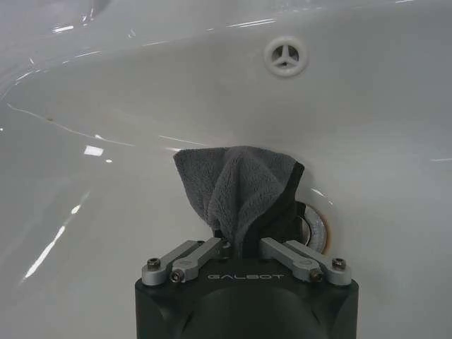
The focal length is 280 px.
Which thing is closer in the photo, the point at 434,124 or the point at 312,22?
the point at 312,22

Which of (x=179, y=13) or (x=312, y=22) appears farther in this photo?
(x=179, y=13)

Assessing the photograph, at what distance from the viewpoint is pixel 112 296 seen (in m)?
0.244

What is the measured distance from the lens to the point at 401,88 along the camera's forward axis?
0.172 meters

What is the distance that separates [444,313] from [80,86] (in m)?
0.319

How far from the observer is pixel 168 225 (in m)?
0.249

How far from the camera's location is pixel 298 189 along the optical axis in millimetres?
231

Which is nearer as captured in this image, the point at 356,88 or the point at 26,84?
the point at 356,88

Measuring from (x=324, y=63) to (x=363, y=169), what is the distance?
0.292 feet

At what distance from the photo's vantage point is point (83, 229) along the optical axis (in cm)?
26.7

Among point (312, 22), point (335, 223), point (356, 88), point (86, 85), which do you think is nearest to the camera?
point (312, 22)

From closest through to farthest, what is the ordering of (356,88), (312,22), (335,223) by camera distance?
(312,22) → (356,88) → (335,223)

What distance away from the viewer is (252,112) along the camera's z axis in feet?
0.708

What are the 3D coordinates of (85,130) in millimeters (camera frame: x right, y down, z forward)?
(-135, -41, 268)

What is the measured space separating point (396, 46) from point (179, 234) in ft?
0.681

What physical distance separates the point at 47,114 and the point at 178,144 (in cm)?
12.9

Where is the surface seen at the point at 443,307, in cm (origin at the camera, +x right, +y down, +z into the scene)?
(13.6, 8.3, 16.8)

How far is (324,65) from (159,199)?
0.177m

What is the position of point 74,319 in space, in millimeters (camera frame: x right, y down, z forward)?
(-132, 132, 244)

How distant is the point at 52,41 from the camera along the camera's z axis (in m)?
0.246

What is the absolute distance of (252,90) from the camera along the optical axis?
0.201 meters

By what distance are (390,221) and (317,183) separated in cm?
5.9

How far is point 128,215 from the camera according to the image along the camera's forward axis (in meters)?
0.260
